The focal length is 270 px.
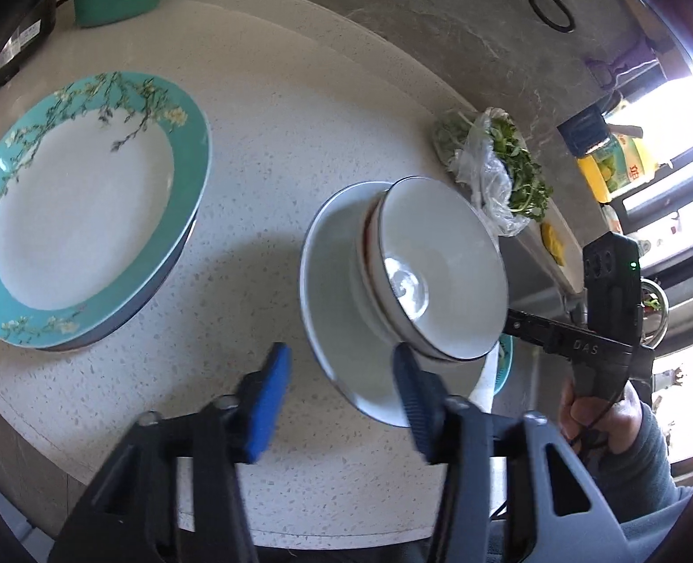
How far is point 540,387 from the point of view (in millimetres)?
816

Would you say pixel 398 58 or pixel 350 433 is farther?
pixel 398 58

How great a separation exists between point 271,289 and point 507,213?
0.35m

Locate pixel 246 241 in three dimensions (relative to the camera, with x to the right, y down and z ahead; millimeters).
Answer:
(-64, -26, 169)

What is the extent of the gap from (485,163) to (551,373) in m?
0.90

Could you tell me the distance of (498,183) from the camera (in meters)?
0.32

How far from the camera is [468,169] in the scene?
33.6cm

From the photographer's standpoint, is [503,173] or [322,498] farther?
[503,173]

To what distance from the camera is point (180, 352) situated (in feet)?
0.41

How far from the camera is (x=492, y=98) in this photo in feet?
1.19

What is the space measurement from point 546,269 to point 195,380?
2.551 feet

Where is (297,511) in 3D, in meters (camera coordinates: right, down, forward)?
(-0.029, 0.138, 0.124)

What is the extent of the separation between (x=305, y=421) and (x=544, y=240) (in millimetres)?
678

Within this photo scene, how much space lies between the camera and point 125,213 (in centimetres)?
13.0

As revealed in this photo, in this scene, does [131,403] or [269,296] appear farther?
[269,296]

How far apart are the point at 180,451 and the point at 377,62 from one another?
0.48m

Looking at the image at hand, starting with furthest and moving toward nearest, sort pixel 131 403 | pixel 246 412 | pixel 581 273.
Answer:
1. pixel 581 273
2. pixel 131 403
3. pixel 246 412

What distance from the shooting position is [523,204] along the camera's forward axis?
351mm

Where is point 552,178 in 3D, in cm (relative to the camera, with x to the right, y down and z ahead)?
(45.8, -23.1, 46.4)

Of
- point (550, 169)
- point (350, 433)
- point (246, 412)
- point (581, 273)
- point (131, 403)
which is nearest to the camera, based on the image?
point (246, 412)

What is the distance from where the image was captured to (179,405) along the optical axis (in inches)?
4.59

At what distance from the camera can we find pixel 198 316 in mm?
139

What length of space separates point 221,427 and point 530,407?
3.714 feet
